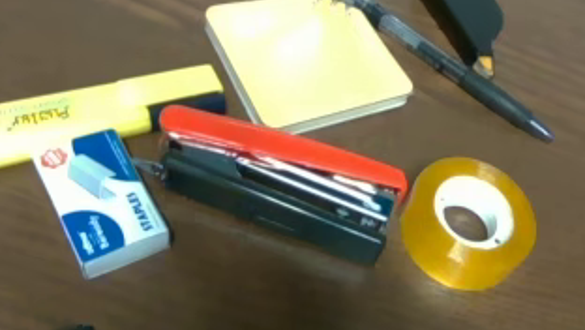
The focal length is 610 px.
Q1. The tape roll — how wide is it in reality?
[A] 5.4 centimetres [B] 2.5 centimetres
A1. A

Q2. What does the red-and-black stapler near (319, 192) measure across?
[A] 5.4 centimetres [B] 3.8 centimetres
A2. B

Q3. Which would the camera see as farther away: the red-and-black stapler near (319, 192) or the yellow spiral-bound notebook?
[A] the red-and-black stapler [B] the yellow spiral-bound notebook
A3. B

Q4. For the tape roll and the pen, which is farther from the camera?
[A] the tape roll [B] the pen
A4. B

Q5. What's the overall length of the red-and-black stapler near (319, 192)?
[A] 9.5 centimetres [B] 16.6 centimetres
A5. A

